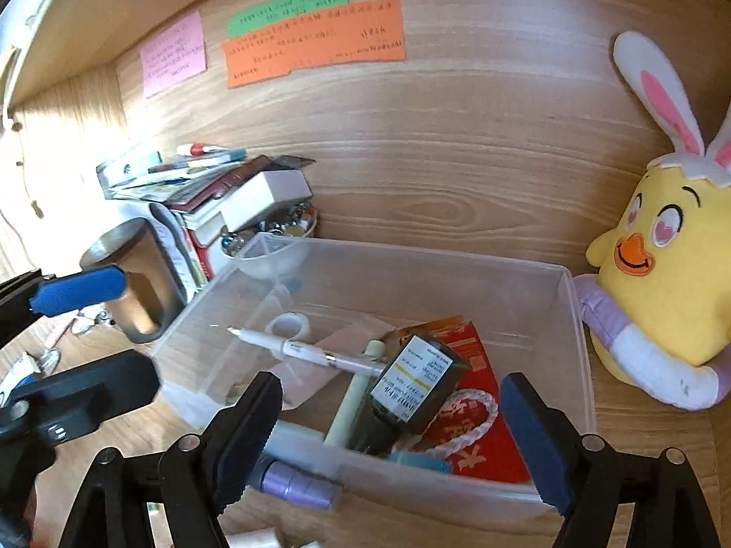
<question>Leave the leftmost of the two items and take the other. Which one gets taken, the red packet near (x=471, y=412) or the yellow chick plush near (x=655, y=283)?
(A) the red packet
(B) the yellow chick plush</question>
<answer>B</answer>
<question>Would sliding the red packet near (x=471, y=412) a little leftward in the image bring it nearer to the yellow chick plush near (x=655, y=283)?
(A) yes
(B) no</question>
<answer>B</answer>
